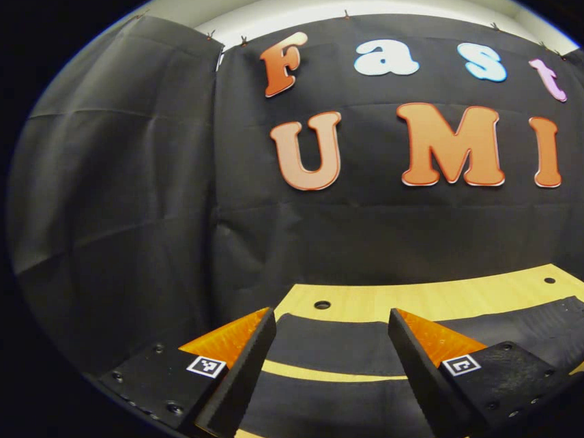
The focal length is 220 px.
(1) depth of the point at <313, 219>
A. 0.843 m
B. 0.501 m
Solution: A
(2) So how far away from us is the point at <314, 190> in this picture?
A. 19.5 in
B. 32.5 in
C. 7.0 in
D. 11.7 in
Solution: B
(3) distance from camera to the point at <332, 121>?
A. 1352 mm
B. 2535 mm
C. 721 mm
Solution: C
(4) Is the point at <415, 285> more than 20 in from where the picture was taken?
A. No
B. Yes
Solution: B
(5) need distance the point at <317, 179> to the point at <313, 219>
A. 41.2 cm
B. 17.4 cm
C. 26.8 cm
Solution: B
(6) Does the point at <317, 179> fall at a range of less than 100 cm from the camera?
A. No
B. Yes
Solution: B
